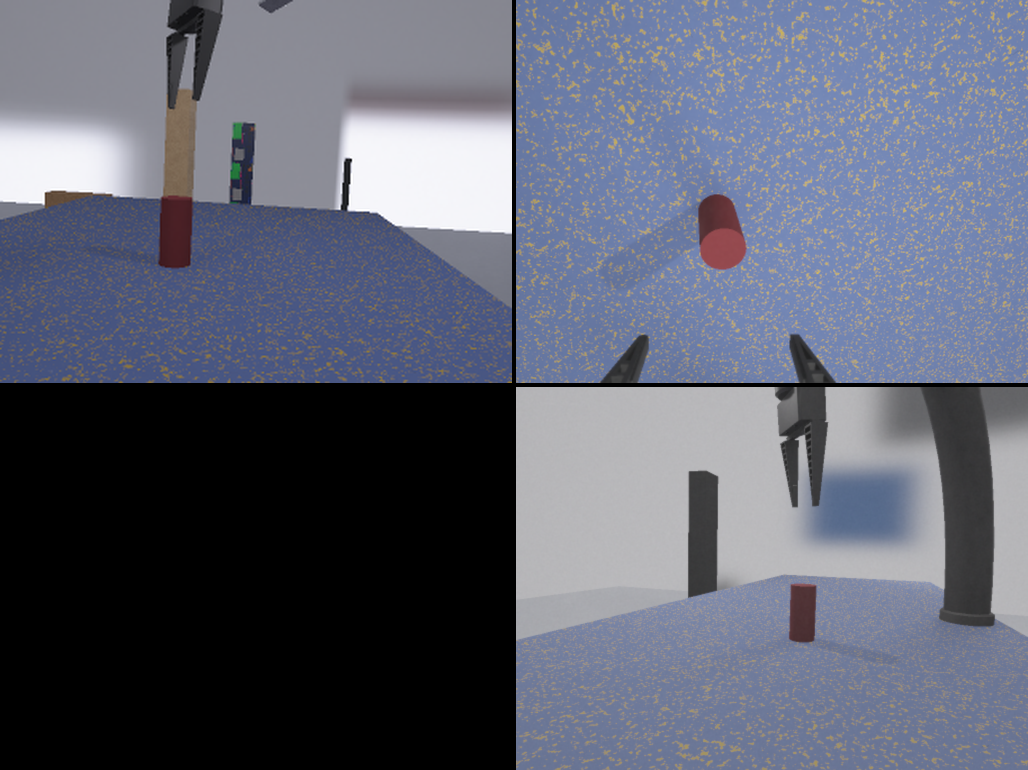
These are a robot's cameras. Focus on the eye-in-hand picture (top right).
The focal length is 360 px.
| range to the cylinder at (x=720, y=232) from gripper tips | 10.6 cm |
